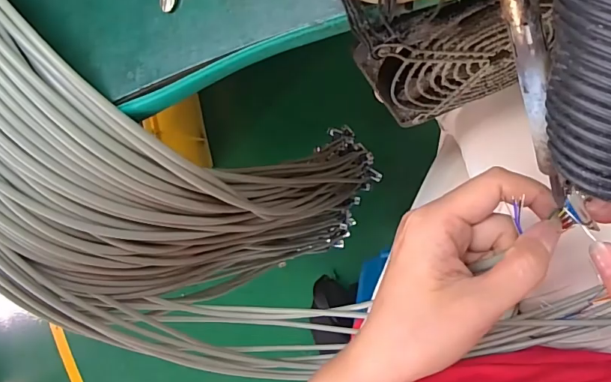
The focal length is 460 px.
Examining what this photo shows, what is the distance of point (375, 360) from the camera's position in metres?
0.201

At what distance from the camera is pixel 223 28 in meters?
0.183

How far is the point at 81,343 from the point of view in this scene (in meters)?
1.150

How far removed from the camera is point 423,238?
19.1cm

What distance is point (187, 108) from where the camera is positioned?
3.057 ft

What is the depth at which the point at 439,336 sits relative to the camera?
0.181 metres

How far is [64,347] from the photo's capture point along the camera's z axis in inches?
45.77

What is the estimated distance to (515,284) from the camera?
6.60 inches

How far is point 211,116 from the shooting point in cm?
110.0
